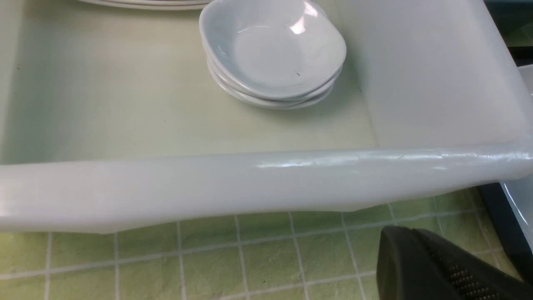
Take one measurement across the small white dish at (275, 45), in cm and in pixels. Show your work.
Physical size ~ 13.0 cm
Edge pixels: (205, 49), (345, 49)
Size in the image = 345 - 205 = 140 px
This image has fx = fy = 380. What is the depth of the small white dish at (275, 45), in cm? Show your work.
Depth = focal length * physical size / size in the image = 380 * 13.0 / 140 = 35.3 cm
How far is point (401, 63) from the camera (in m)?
0.339
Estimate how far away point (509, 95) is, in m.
0.246
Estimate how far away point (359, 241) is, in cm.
32.6
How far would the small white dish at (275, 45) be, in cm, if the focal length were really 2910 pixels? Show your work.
Depth = focal length * physical size / size in the image = 2910 * 13.0 / 140 = 270.2 cm
